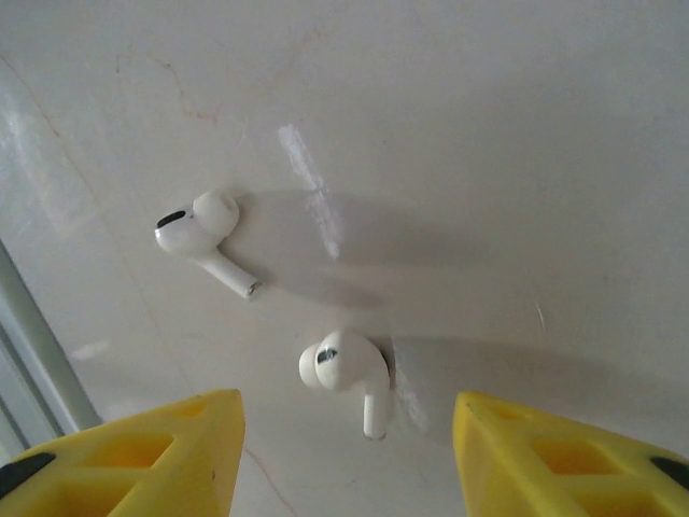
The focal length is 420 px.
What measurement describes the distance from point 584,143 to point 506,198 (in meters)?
0.018

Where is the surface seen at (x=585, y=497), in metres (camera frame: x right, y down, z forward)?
(0.033, 0.033, 0.057)

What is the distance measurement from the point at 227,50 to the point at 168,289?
0.074 metres

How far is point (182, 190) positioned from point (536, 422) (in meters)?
0.105

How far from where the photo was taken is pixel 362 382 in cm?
11.2

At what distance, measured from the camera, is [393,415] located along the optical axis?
0.117m

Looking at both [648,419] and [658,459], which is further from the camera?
[648,419]

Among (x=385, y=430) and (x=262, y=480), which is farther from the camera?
(x=262, y=480)

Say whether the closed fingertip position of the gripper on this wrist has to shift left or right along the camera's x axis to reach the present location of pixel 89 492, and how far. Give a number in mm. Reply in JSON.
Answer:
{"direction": "left", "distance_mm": 37}

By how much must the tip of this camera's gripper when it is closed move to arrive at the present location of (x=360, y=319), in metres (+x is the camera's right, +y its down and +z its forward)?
(0.003, -0.018, 0.018)

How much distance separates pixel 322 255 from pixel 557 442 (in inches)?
2.60

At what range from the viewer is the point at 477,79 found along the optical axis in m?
0.087

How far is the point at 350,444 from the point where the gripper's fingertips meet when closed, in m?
0.038

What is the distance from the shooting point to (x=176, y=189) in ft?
0.400

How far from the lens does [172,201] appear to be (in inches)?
4.88

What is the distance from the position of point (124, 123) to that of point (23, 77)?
4.2 cm

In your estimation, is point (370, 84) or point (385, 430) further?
point (385, 430)

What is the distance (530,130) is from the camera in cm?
8.6

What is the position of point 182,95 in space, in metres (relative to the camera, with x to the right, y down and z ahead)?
(-0.043, -0.043, 0.113)

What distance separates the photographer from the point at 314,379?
0.395 feet

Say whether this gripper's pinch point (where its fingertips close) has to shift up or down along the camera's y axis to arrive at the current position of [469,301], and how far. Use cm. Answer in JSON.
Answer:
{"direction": "up", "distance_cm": 2.4}

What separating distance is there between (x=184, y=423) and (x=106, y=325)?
0.096 m

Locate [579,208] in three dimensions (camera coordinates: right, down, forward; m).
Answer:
(0.049, -0.010, 0.087)

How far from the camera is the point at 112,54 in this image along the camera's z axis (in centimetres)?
11.7

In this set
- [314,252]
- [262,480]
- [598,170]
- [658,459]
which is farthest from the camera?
[262,480]

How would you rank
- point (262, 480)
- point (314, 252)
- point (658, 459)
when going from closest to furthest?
point (658, 459) → point (314, 252) → point (262, 480)

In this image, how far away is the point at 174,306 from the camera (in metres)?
0.135
